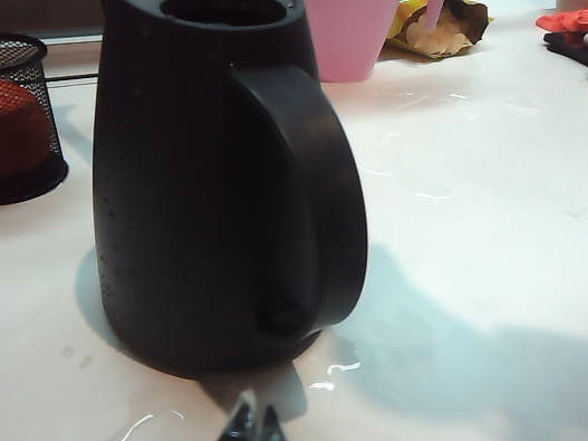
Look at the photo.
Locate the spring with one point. Not in frame
What's the z-distance of point [513, 337] from the camera? (Unit: millimeters) No need to be exact. 292 millimeters
Find a kettle. Give the pixel, then the depth in millimeters. [218, 168], 197 millimeters
